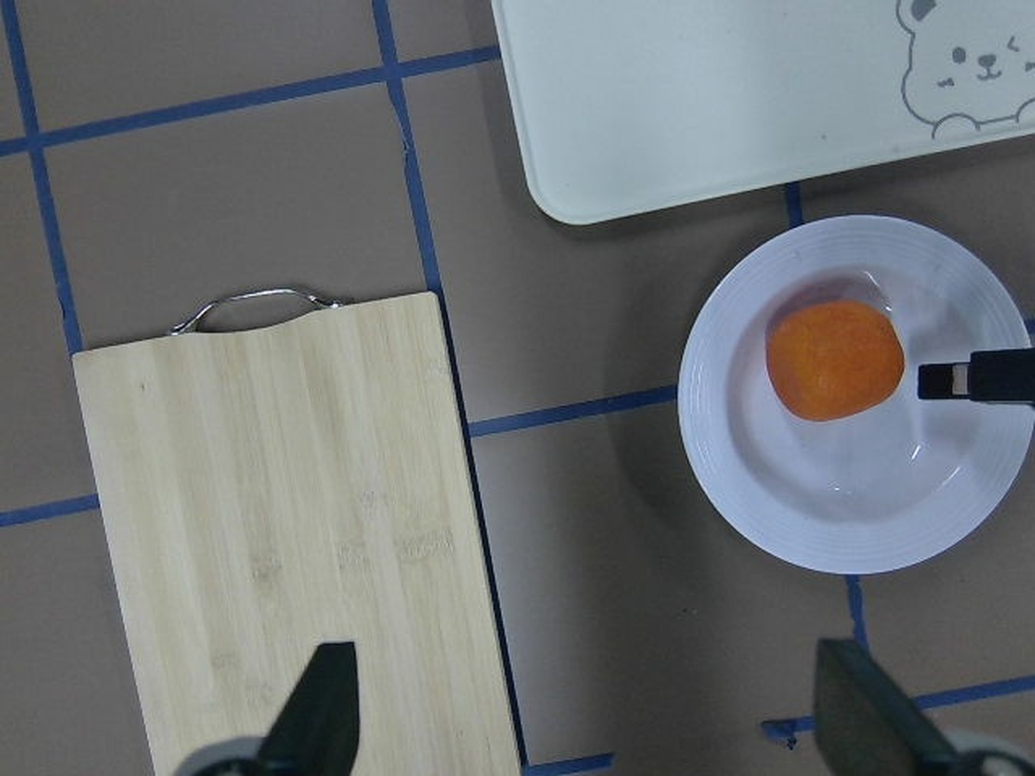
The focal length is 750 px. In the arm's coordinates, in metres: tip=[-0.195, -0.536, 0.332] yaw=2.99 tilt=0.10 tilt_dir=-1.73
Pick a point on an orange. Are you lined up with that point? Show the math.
Orange: at (835, 362)
Spot straight below the gripper: (545, 471)
Error right in the picture: about 0.164 m
Error up in the picture: about 0.067 m
Picture right, in the arm's axes = (cos(yaw), sin(yaw)) = (cos(2.99), sin(2.99)) = (-0.989, 0.151)
Picture up, in the arm's axes = (-sin(yaw), cos(yaw)) = (-0.151, -0.989)
Move = error right * picture right + error up * picture up = 0.164 * (-0.989, 0.151) + 0.067 * (-0.151, -0.989) = (-0.172, -0.041) m
New position = tip + move = (-0.195, -0.536) + (-0.172, -0.041) = (-0.367, -0.577) m
Length of the move = sqrt((-0.172)^2 + (-0.041)^2) = 0.177 m
Lined up (within 0.02 m)? 0.177 >= 0.02, so no
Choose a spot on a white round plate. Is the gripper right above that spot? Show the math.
White round plate: at (870, 492)
Spot straight below the gripper: (545, 471)
Error right in the picture: about 0.210 m
Error up in the picture: about -0.017 m
Picture right, in the arm's axes = (cos(yaw), sin(yaw)) = (cos(2.99), sin(2.99)) = (-0.989, 0.151)
Picture up, in the arm's axes = (-sin(yaw), cos(yaw)) = (-0.151, -0.989)
Move = error right * picture right + error up * picture up = 0.210 * (-0.989, 0.151) + (-0.017) * (-0.151, -0.989) = (-0.205, 0.049) m
New position = tip + move = (-0.195, -0.536) + (-0.205, 0.049) = (-0.400, -0.487) m
Length of the move = sqrt((-0.205)^2 + 0.049^2) = 0.211 m
Lined up (within 0.02 m)? 0.211 >= 0.02, so no
